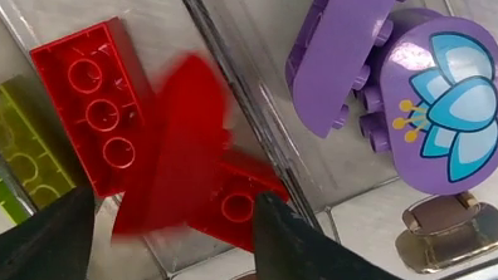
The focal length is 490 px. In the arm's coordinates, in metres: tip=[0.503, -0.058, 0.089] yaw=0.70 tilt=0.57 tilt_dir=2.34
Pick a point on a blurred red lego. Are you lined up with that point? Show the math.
Blurred red lego: pixel (181, 149)
Going straight down, the gripper lands at: (175, 162)
Error right in the image ≈ 0.002 m
Error up in the image ≈ 0.005 m
Image right, in the arm's axes = (cos(yaw), sin(yaw)) = (cos(0.70), sin(0.70)) = (0.765, 0.644)
Image up, in the arm's axes = (-sin(yaw), cos(yaw)) = (-0.644, 0.765)
Move = error right · image right + error up · image up = 0.002 · (0.765, 0.644) + 0.005 · (-0.644, 0.765) = (-0.002, 0.005) m
Target = tip + move = (0.503, -0.058) + (-0.002, 0.005) = (0.501, -0.053) m
Distance to move = √((-0.002)² + 0.005²) = 0.005 m
Lined up (within 0.02 m)? 0.005 < 0.02, so yes
